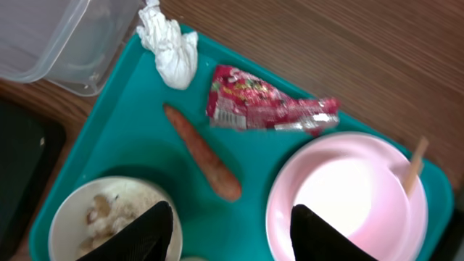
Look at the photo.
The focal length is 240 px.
Is moving up or moving down in the wrist cam view what aims the gripper at the bowl at [68, 234]?
Answer:
Down.
The bowl at [68, 234]: how far in front of the fingers, along the direction the hand points? A rough figure will do.
Answer:
About 9cm.
How far past the fingertips, in the pointing direction, is the plate at [361, 145]? A rough figure will do.
Answer:
About 16cm.
How far should I advance the hand so its fingertips are level with the teal tray at [129, 145]? A rough figure will do.
Answer:
About 15cm.
